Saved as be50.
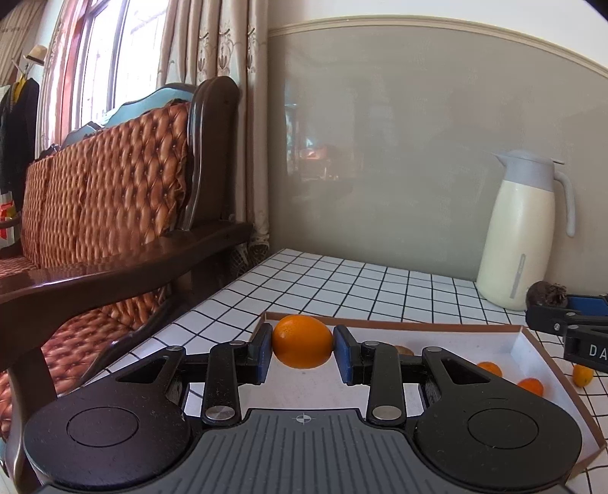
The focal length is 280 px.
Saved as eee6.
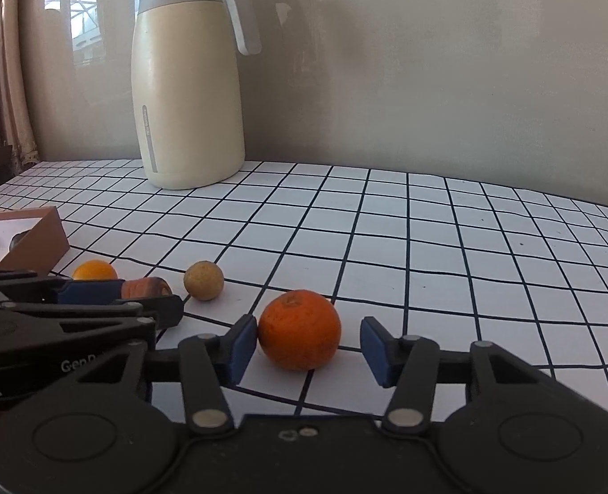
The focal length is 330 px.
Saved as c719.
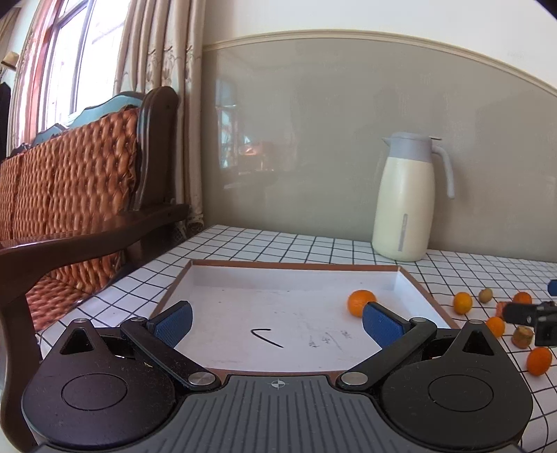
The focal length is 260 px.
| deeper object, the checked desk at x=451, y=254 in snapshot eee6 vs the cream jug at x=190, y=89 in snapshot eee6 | the cream jug |
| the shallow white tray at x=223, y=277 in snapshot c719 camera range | 39.2 cm |
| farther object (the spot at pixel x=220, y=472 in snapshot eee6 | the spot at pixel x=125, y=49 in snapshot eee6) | the spot at pixel x=125, y=49 in snapshot eee6 |
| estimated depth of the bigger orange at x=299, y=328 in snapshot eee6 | 14.9 cm |
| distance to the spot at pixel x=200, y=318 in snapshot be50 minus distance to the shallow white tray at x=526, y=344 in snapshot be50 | 11.4 cm |
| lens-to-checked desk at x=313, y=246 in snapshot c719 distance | 59.8 cm |
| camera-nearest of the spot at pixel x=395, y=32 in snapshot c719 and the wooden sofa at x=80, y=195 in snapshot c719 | the spot at pixel x=395, y=32 in snapshot c719 |
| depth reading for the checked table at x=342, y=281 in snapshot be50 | 51.1 cm |
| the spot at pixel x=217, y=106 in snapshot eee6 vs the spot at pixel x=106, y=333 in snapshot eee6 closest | the spot at pixel x=106, y=333 in snapshot eee6 |
